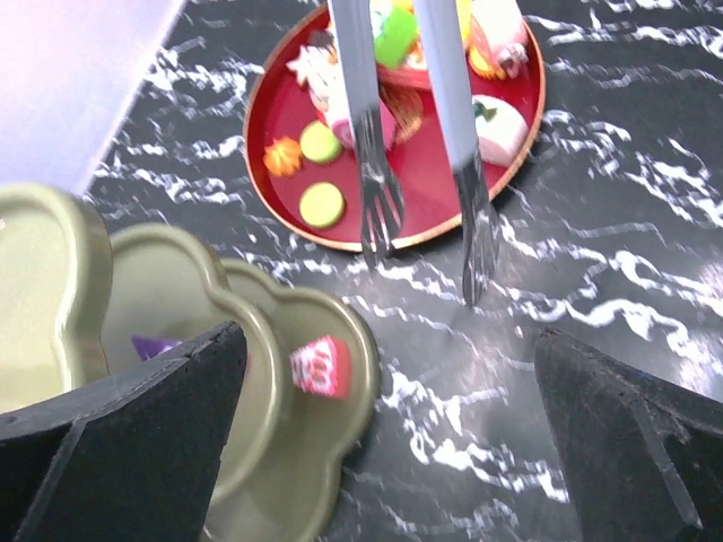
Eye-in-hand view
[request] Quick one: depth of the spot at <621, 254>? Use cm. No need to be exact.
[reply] approx. 38 centimetres
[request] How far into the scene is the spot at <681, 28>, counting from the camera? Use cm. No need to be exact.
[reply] approx. 41 centimetres
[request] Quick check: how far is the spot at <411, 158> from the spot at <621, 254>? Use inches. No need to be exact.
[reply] approx. 8 inches
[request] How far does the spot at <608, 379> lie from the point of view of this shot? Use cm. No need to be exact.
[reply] approx. 10 centimetres
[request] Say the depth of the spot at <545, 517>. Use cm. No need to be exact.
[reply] approx. 35 centimetres
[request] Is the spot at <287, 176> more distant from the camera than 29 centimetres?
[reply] yes
